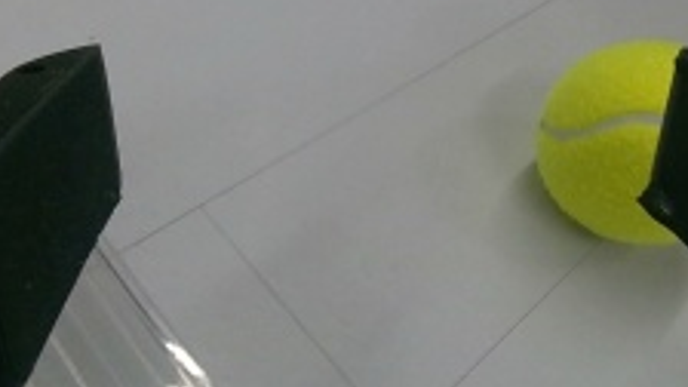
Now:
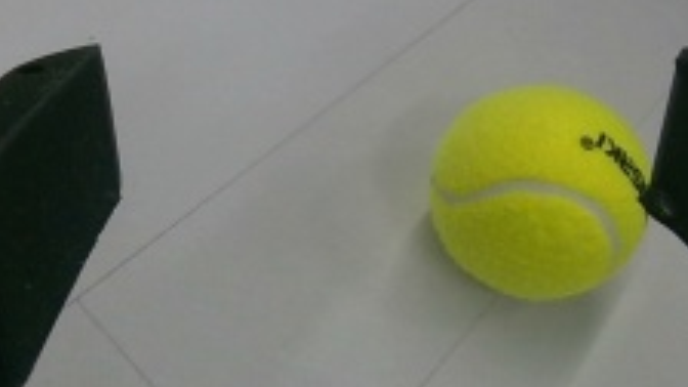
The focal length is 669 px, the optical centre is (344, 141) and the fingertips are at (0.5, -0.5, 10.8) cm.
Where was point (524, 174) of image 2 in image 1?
[641, 108]
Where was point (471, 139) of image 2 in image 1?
[586, 81]
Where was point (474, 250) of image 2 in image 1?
[585, 184]
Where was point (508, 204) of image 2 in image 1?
[623, 135]
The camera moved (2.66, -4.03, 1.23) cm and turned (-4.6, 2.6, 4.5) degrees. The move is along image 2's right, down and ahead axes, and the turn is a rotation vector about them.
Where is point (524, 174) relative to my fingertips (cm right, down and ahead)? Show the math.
In image 1: (641, 108)
Lens distortion: small
With the camera's turn undone = (641, 108) rotated by (4.6, -2.6, -4.5) degrees = (602, 33)
Shift in y = 33 - 174 = -141 px
Pixels from centre = 33 - 141 = -108 px
Depth = (focal length × move down - pixels from centre × move ahead) / shift = (669 × (-4.03) - (-108) × 1.23) / (-141) = (-2696.07 - (-132.84)) / (-141) = -2563.23 / (-141) = 18.2 cm
Right of the camera = (x - centre x) × depth / focal length = (524 - 344) × 18.2 / 669 = 4.9 cm
Down from the camera = (y - centre y) × depth / focal length = (174 - 141) × 18.2 / 669 = 0.9 cm
From the fingertips = (right, down, depth) - fingertips = (4.9, 0.9, 18.2) - (0.5, -0.5, 10.8) = (4.4, 1.4, 7.4) cm
Would closing now pinch that exact spot? no
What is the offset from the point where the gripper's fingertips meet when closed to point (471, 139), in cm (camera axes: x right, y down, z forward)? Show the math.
In image 1: (586, 81)
Lens distortion: small
With the camera's turn undone = (586, 81) rotated by (4.6, -2.6, -4.5) degrees = (547, 10)
Shift in y = 10 - 139 = -129 px
Pixels from centre = 10 - 141 = -131 px
Depth = (focal length × move down - pixels from centre × move ahead) / shift = (669 × (-4.03) - (-131) × 1.23) / (-129) = (-2696.07 - (-161.13)) / (-129) = -2534.94 / (-129) = 19.7 cm
Right of the camera = (x - centre x) × depth / focal length = (471 - 344) × 19.7 / 669 = 3.7 cm
Down from the camera = (y - centre y) × depth / focal length = (139 - 141) × 19.7 / 669 = -0.1 cm
From the fingertips = (right, down, depth) - fingertips = (3.7, -0.1, 19.7) - (0.5, -0.5, 10.8) = (3.2, 0.4, 8.9) cm
Would closing now pinch that exact spot? no
